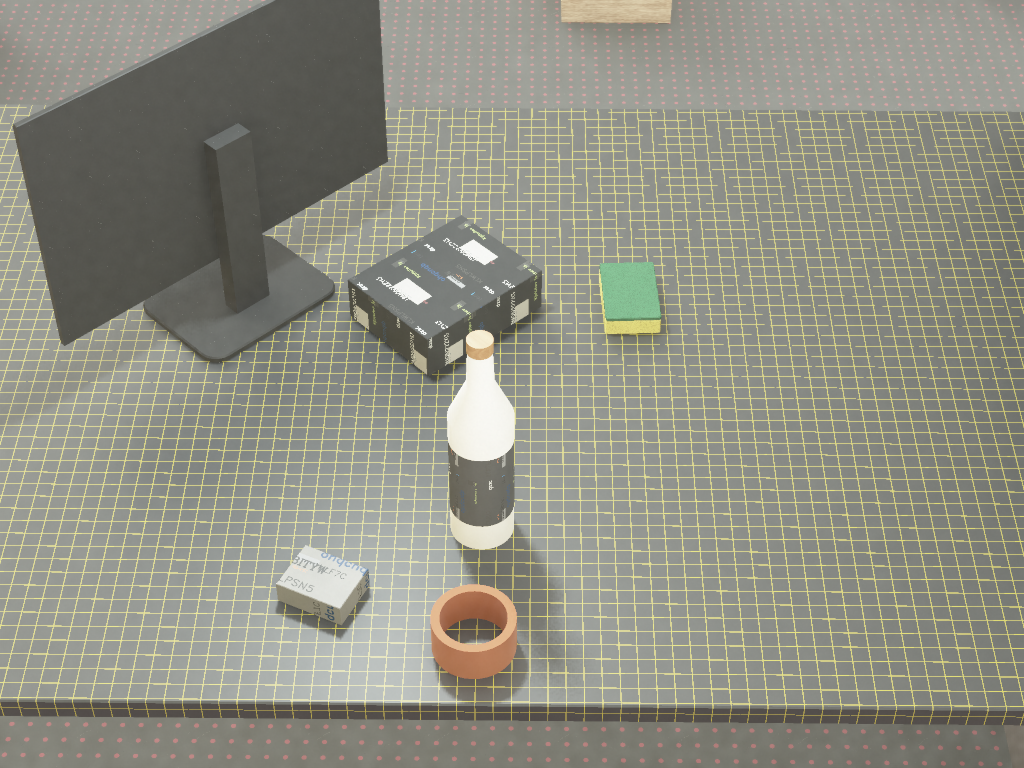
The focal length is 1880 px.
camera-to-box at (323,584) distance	2.14 meters.
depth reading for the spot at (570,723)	3.06 meters.
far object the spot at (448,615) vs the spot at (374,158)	The spot at (374,158).
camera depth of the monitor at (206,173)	2.37 meters.
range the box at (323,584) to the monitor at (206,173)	0.57 meters.
